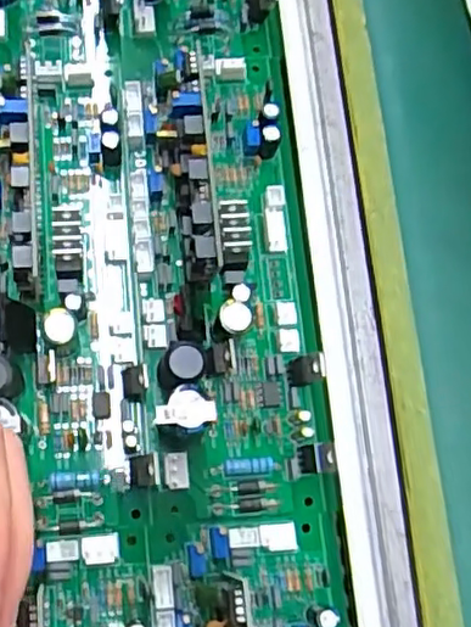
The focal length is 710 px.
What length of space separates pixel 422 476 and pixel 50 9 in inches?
8.94

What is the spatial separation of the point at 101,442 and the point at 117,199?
3.55 inches

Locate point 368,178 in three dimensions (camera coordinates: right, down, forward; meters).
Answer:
(0.046, -0.048, 0.265)

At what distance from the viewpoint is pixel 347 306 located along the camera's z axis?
0.855 ft

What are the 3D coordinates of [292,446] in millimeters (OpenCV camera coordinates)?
(19, 47, 253)

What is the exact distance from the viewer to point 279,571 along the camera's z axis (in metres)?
0.24

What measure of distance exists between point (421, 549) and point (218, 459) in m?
0.07

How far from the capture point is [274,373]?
25.6 centimetres

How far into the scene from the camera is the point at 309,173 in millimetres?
274

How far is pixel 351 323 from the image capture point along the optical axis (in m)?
0.26

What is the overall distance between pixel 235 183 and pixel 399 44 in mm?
84

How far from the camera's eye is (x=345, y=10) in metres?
0.28

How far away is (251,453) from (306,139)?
120mm

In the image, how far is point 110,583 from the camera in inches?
9.08

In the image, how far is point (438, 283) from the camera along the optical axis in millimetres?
262

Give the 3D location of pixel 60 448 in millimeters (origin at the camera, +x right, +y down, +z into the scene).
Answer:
(-62, 47, 240)

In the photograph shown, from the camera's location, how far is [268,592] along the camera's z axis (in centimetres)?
23.8

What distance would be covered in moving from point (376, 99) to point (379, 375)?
0.10m
